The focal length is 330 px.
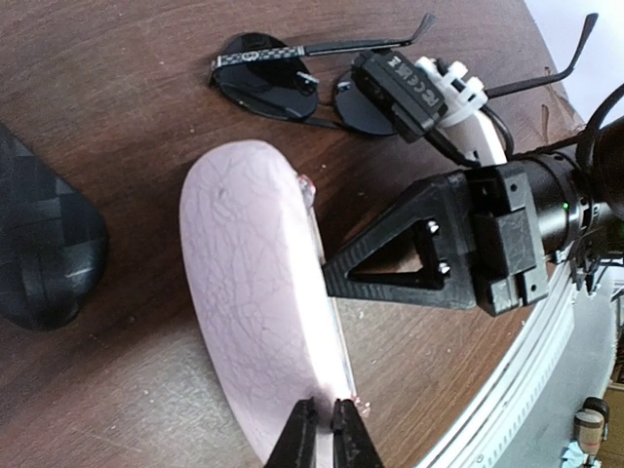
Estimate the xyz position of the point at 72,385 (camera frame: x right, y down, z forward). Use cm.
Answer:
(-12.2, 7.0, 11.9)

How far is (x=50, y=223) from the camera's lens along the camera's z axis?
0.096 m

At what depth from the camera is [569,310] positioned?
15.19 inches

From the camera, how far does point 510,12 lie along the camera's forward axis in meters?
0.357

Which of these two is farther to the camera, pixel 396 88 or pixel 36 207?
pixel 396 88

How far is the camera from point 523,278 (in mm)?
125

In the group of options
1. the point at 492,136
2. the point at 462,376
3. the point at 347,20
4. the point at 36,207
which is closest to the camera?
the point at 36,207

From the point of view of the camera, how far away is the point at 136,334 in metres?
0.138

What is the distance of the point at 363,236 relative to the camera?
0.157 meters

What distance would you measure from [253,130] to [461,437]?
1.023 feet

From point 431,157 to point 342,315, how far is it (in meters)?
0.138

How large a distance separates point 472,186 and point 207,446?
193mm

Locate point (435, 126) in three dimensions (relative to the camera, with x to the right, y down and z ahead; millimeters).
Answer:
(58, -59, 152)

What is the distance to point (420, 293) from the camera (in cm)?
15.4

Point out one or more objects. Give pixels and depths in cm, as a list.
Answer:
- black hard case (39, 244): 9.2 cm

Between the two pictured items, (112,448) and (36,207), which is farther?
(112,448)

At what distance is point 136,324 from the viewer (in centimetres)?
13.9

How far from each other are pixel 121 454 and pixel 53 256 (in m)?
0.112
